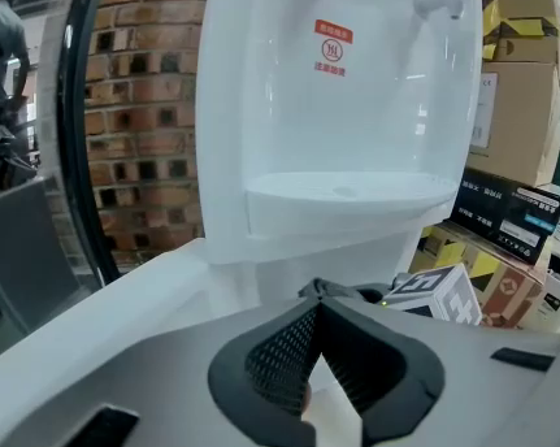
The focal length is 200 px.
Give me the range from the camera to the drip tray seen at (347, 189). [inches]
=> Approximately 5.2 inches.
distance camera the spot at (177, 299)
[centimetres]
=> Roughly 14.6 centimetres from the viewpoint.
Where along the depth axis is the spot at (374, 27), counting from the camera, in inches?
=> I'd say 4.4 inches.
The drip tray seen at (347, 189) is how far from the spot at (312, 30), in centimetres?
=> Somewhere around 13.1 centimetres.
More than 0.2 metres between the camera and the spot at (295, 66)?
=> No.
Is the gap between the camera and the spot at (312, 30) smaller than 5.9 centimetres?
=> No.
